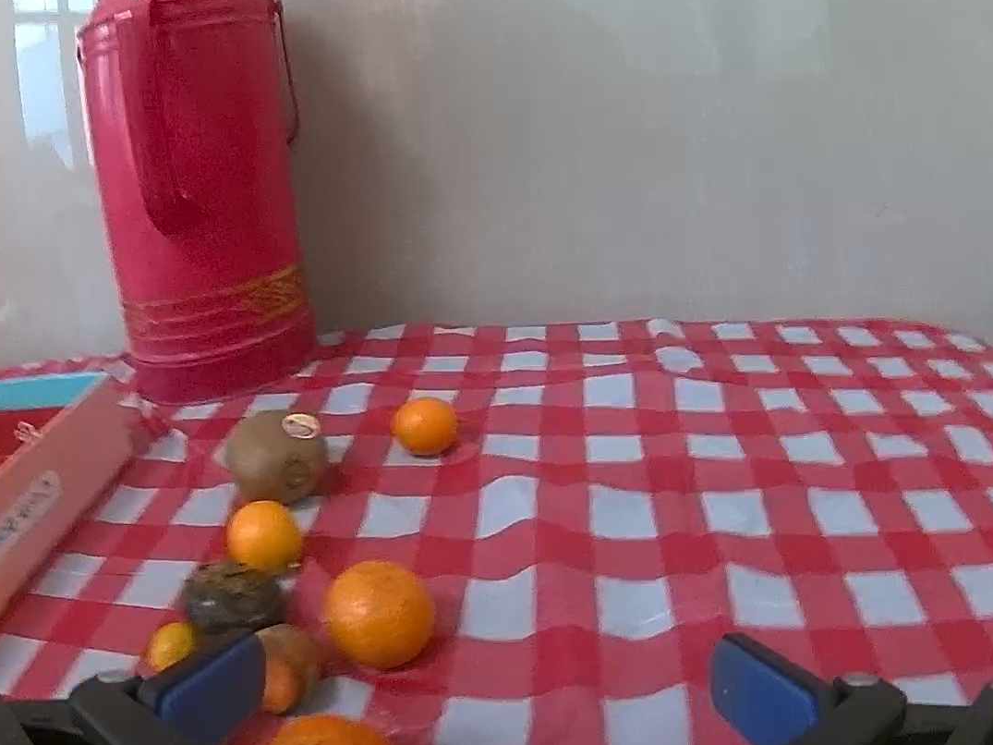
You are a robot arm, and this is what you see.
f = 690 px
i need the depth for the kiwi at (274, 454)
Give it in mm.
~333mm.

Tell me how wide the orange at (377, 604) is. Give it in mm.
~38mm.

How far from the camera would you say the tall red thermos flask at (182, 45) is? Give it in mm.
~348mm.

